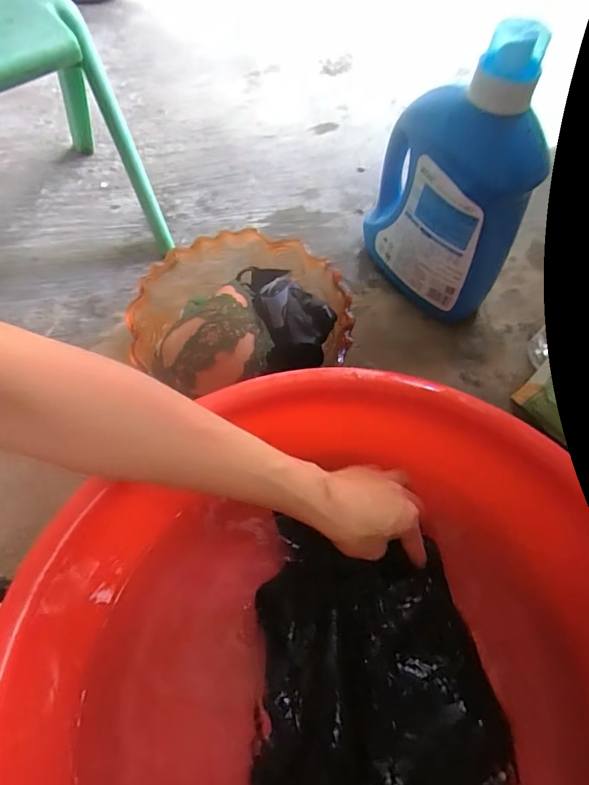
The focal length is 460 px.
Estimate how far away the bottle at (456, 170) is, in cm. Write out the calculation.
Opposite edges: (533, 19), (401, 293)
Physical size ≈ 35.2 cm
Apparent size = sqrt((533 - 401)^2 + (293 - 19)^2) = 304 px
Depth = focal length * physical size / apparent size = 460 * 35.2 / 304 = 53.3 cm
